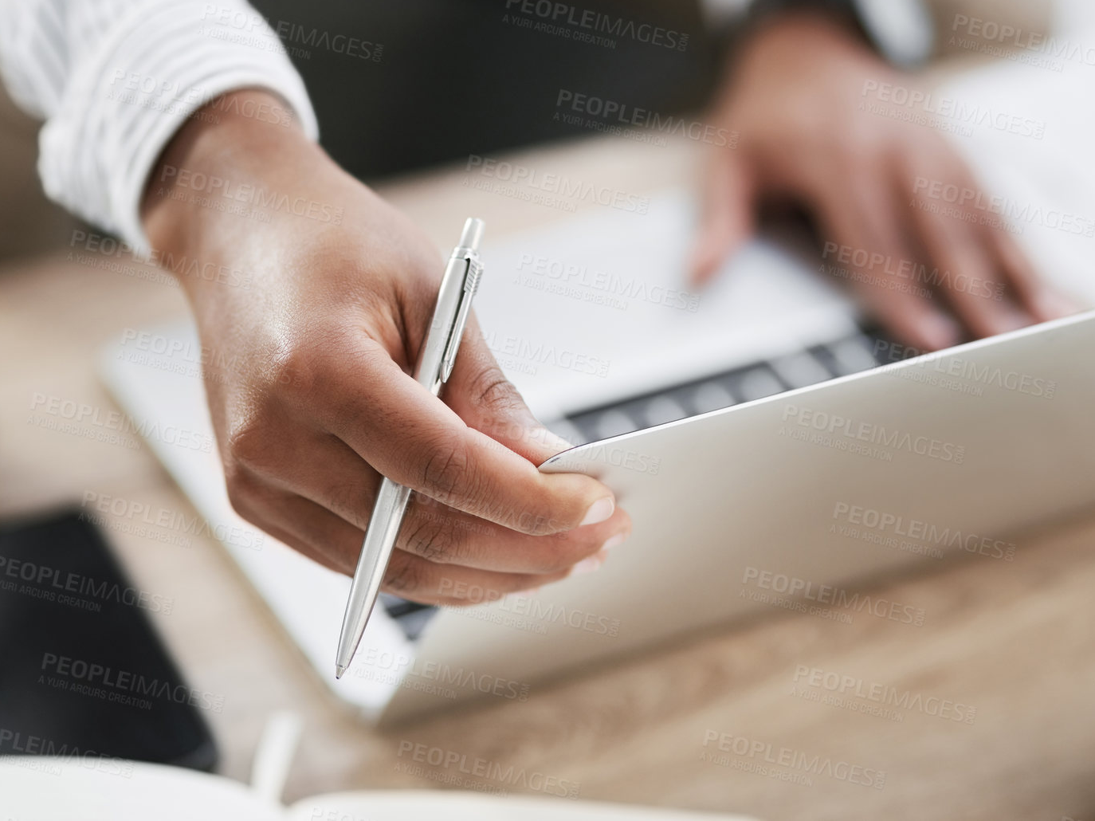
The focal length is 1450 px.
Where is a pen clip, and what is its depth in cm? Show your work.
Position in the image: (461, 315)
Edges: (442, 383), (475, 254)
Size in the image = √((475 − 442)² + (383 − 254)²) = 133 px
True size ≈ 3.3 cm
Distance = focal length × true size / size in the image = 1450 × 3.3 / 133 = 36.0 cm
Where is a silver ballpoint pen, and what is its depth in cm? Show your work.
Position in the image: (391, 490)
Edges: (337, 677), (478, 221)
Size in the image = √((478 − 337)² + (677 − 221)²) = 477 px
True size ≈ 12.2 cm
Distance = focal length × true size / size in the image = 1450 × 12.2 / 477 = 37.1 cm
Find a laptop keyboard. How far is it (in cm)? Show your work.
Position in the image: (700, 404)
Edges: (382, 595), (874, 330)
Size in the image = √((874 − 382)² + (595 − 330)²) = 559 px
True size ≈ 21.8 cm
Distance = focal length × true size / size in the image = 1450 × 21.8 / 559 = 56.5 cm
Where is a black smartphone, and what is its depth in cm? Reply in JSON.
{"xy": [49, 647], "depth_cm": 48.9}
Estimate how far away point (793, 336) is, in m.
0.602
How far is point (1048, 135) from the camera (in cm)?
71.6
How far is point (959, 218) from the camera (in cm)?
67.9
